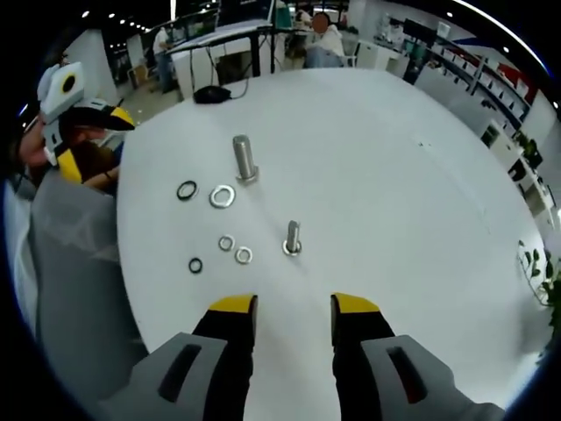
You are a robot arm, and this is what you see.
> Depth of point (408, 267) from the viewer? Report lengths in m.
Roughly 0.186m from the viewpoint.
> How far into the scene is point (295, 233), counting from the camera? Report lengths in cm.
Roughly 16.1cm.
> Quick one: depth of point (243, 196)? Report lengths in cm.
The camera is 23.3cm from point (243, 196).
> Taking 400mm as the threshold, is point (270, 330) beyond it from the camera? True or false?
false
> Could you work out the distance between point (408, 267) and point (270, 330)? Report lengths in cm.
It comes to 17.5cm.
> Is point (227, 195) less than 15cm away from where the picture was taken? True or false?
false
